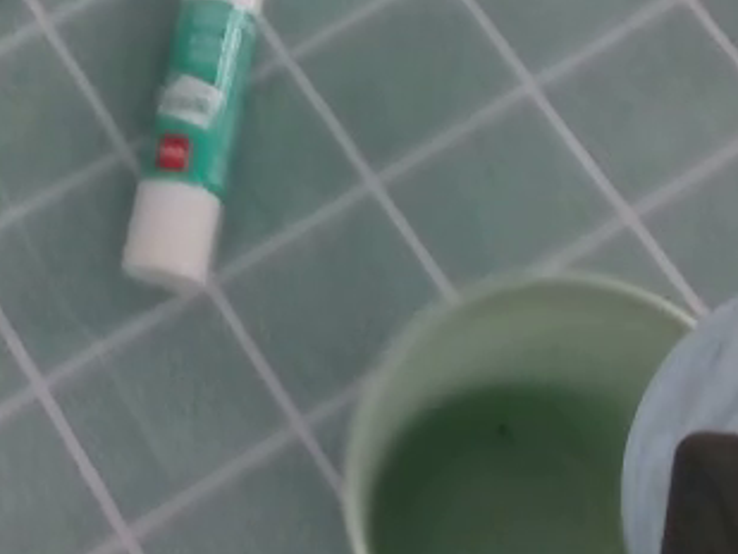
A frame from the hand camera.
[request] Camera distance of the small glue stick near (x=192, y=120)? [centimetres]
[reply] 34
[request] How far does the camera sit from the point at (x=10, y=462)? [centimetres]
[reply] 34
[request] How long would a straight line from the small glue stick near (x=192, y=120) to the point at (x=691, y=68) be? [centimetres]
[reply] 13
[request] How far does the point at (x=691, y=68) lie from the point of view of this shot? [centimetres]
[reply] 38
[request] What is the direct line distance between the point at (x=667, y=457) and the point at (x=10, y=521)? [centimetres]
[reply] 22
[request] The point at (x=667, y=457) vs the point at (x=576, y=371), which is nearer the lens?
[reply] point at (x=667, y=457)
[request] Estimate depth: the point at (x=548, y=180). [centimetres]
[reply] 36
